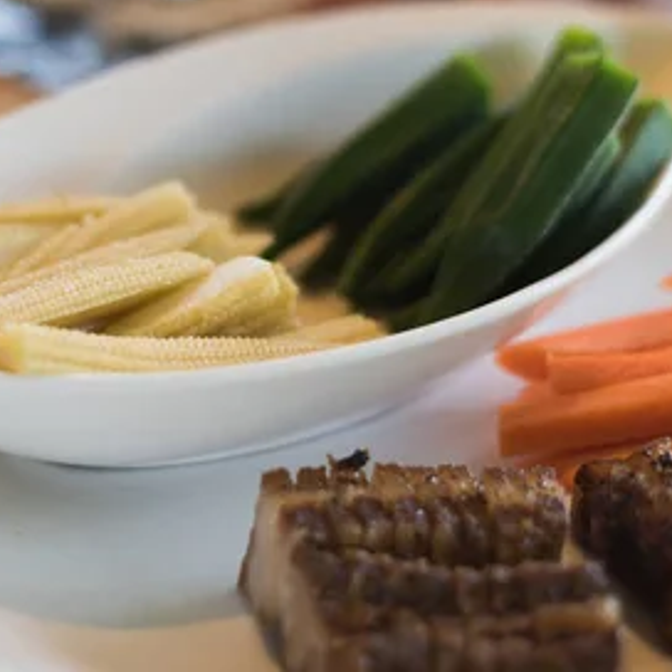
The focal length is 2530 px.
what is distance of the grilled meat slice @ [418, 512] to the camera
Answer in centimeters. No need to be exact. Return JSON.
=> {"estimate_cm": 45}
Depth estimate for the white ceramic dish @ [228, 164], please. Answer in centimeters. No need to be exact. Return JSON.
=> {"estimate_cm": 60}
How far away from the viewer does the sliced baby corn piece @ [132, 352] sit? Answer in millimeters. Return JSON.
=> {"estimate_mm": 475}
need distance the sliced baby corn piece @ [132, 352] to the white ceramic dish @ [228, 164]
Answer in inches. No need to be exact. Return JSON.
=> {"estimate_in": 5}
